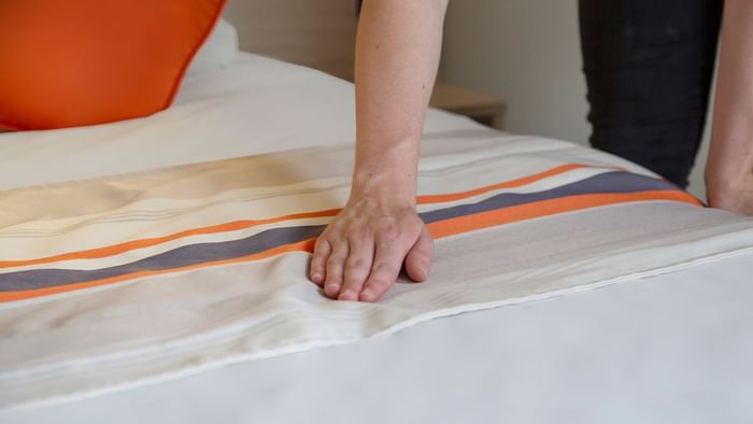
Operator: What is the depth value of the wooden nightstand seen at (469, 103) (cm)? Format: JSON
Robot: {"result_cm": 387.9}
